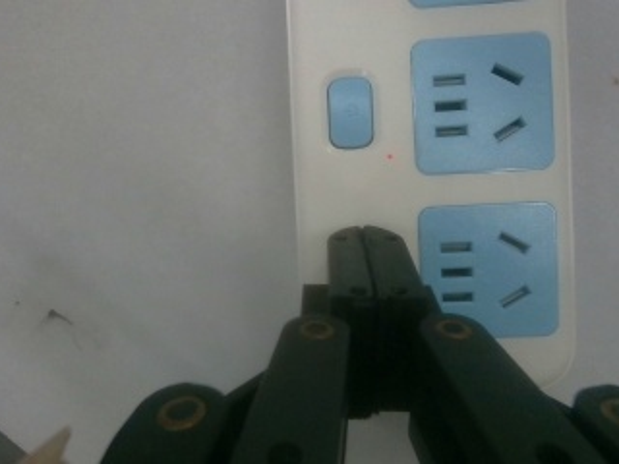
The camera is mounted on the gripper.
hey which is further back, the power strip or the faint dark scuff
faint dark scuff

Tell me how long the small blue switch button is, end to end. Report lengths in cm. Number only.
1.8

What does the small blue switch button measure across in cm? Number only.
1.1

